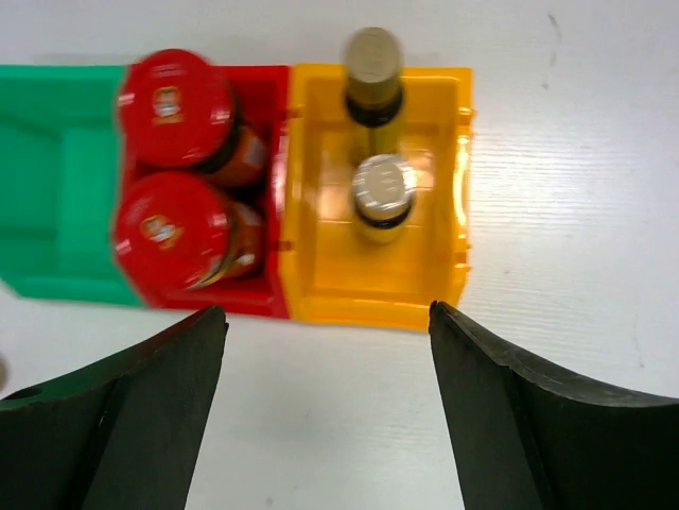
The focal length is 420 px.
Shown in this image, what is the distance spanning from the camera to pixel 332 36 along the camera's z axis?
35.3 centimetres

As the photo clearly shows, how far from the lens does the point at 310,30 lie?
1.166 ft

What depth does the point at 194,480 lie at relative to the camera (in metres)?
0.37

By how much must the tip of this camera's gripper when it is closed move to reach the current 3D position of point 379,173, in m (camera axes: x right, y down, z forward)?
(0.023, -0.058, 0.044)

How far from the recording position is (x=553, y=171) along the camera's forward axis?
1.080 ft

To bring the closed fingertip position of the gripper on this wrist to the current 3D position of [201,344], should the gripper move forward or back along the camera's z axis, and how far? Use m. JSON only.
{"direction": "back", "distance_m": 0.026}

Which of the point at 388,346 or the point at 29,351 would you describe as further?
the point at 29,351

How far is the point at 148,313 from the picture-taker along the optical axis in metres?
0.37

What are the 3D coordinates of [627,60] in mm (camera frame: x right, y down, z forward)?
(223, -154, 323)

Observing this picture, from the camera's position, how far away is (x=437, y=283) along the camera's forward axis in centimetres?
30.8

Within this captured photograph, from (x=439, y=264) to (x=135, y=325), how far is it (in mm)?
271

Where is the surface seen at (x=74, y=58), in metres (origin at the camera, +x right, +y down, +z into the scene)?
(-0.247, -0.184, 0.384)

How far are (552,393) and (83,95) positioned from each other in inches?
14.90

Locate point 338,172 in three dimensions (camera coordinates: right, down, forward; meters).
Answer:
(-0.002, -0.070, 0.347)

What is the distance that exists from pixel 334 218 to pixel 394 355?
0.402ft

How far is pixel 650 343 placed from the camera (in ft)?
1.04

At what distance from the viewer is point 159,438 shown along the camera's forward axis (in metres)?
0.10

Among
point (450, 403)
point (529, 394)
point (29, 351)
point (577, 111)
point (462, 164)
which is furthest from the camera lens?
point (29, 351)

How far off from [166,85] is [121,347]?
253 millimetres

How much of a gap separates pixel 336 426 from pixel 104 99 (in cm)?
32.5

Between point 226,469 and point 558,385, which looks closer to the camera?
point 558,385

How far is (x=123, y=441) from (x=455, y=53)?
13.99 inches

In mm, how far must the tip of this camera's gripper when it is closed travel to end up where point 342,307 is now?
156

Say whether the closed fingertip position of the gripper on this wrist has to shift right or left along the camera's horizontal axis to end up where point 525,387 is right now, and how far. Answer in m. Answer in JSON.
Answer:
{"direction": "right", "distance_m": 0.039}

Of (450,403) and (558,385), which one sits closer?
(558,385)

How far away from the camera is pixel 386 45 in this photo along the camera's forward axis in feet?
0.64

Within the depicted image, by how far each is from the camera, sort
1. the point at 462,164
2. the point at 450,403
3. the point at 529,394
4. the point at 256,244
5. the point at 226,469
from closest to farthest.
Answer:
1. the point at 529,394
2. the point at 450,403
3. the point at 462,164
4. the point at 256,244
5. the point at 226,469
